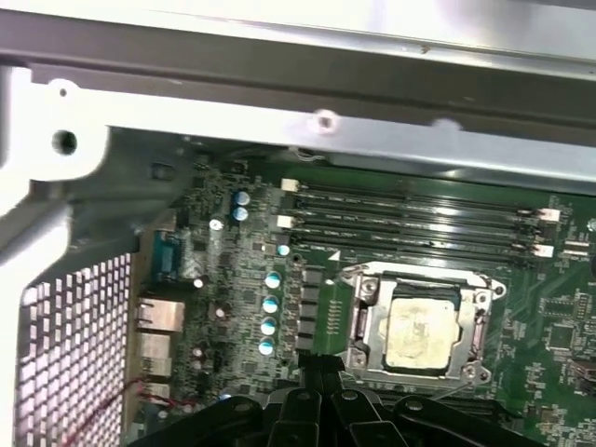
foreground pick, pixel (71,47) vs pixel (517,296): pixel (71,47)
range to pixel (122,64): 0.069 m
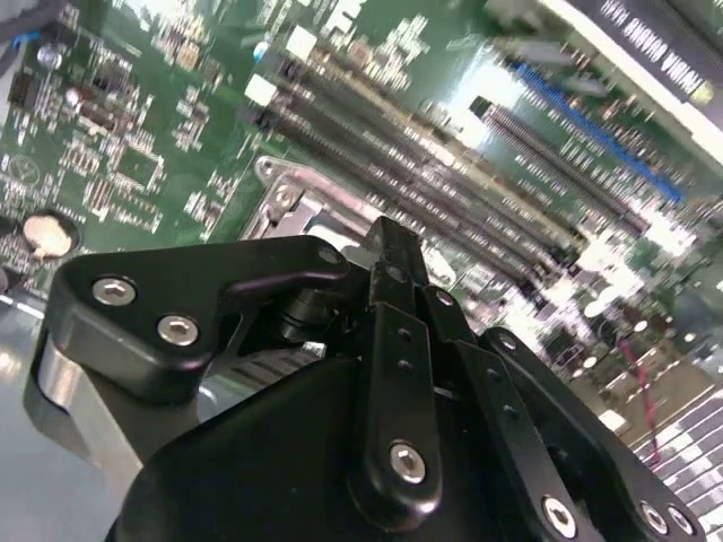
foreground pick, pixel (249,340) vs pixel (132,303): pixel (132,303)
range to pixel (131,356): 0.068 m
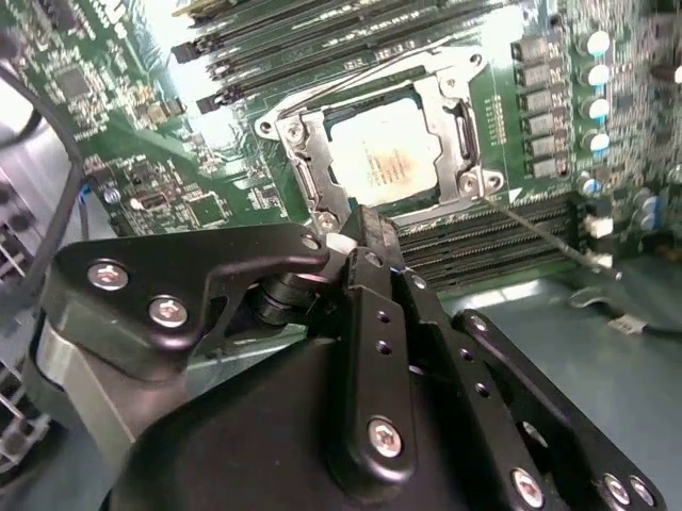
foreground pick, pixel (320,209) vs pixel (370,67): pixel (370,67)
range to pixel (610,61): 0.175 m
